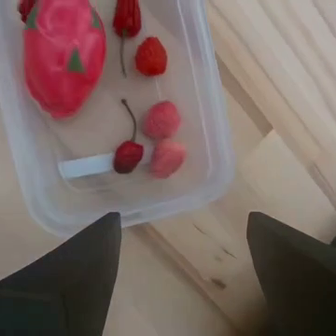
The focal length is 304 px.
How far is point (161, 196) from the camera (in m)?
0.227
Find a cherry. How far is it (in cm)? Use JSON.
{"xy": [130, 155], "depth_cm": 20.4}
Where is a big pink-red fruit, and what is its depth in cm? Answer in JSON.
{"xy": [63, 51], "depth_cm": 16.5}
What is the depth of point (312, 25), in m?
0.283
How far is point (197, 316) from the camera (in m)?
0.232
